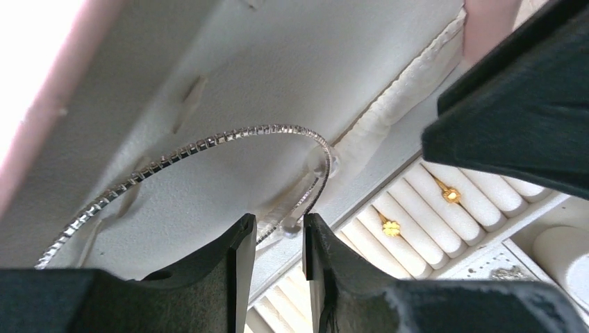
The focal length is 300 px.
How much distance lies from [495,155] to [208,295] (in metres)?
0.090

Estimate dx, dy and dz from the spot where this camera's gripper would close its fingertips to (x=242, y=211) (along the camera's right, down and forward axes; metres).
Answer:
(-0.021, -0.004, 0.001)

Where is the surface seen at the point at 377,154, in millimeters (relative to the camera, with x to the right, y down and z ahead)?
(48, -9, 183)

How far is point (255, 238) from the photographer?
14.2 cm

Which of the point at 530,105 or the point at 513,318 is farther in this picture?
the point at 530,105

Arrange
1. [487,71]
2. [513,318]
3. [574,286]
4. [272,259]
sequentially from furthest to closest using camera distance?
1. [272,259]
2. [574,286]
3. [487,71]
4. [513,318]

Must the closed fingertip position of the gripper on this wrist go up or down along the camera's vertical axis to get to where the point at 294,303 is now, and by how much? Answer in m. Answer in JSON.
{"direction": "down", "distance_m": 0.073}

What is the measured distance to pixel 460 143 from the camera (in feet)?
0.308

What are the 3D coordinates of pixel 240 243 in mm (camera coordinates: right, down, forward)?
(-20, 26, 102)

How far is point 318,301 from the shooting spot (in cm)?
8.8

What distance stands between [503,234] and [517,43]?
11.2 cm

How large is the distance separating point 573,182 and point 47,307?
0.370 ft

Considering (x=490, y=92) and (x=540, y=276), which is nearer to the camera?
(x=490, y=92)

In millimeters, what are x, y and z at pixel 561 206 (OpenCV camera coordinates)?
(134, 19, 151)

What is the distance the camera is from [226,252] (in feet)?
0.300

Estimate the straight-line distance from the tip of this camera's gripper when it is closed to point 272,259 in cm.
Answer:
7.2

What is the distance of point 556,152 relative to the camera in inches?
3.17

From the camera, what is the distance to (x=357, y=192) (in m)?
0.193

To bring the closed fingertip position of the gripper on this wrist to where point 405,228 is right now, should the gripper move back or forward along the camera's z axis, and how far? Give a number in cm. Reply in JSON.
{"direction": "forward", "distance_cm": 3.4}

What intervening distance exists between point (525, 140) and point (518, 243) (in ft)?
0.349

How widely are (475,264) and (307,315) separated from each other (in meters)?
0.119

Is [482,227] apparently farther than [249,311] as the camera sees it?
No

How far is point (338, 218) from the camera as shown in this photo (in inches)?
7.86

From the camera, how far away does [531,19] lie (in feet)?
0.289

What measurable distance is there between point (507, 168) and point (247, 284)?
0.102m

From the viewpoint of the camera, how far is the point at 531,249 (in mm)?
158

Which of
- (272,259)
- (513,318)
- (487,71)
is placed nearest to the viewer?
(513,318)
